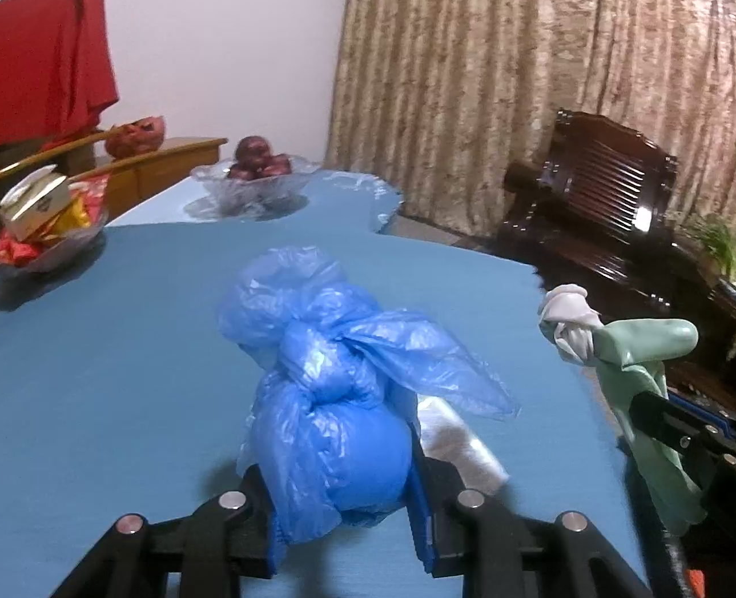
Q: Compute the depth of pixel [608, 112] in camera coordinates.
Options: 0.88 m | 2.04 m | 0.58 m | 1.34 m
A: 1.34 m
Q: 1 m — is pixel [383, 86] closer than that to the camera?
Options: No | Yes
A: No
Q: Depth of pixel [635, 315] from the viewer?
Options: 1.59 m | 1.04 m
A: 1.04 m
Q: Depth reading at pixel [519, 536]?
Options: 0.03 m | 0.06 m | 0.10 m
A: 0.06 m
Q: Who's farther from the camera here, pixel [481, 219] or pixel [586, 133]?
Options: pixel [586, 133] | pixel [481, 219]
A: pixel [481, 219]
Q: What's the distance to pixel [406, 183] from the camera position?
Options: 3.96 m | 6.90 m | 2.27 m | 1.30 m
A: 2.27 m
